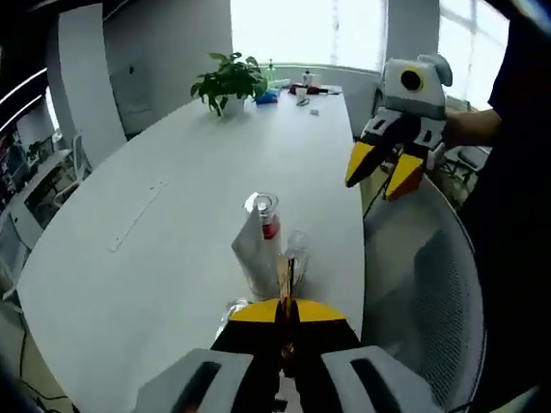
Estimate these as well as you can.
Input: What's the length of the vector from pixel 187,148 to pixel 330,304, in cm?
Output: 74.6cm
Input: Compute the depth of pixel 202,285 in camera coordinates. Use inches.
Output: 13.5in
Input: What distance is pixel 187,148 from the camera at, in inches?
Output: 29.5in
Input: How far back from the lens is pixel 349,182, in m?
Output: 0.163m
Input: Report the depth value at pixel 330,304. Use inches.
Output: 12.1in
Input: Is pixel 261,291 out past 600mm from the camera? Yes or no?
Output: no
